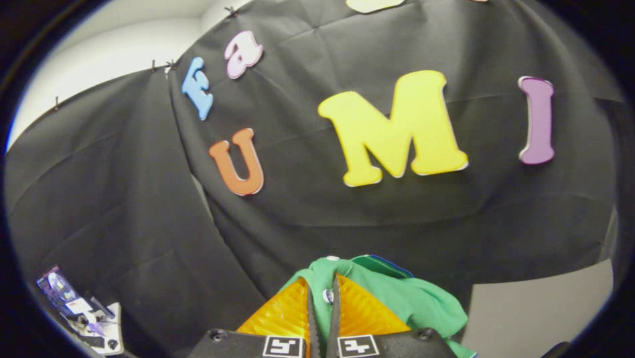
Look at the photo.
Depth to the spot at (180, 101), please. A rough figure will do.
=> about 38 in
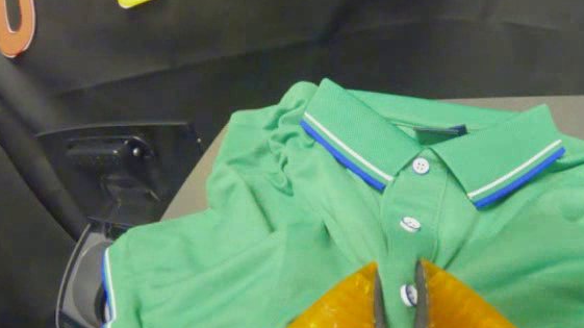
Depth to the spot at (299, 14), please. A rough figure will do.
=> about 22 in
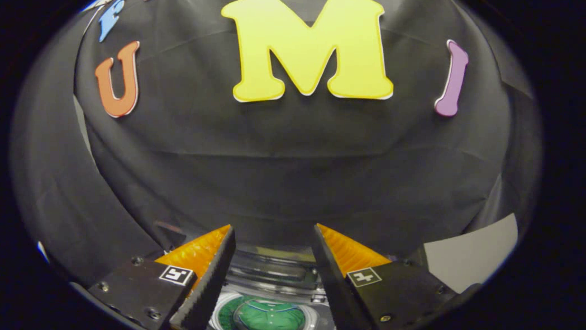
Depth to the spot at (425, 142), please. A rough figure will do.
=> about 17 in
